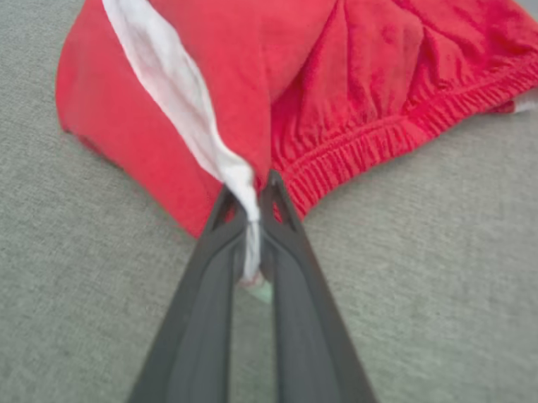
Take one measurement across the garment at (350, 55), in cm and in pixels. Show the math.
Physical size ≈ 23.9 cm
Opposite edges: (58, 108), (536, 23)
Size in pixels = sqrt((536 - 58)^2 + (108 - 23)^2) = 485 px
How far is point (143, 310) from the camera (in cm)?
11.6
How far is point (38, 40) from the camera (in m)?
0.202
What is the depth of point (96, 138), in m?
0.146
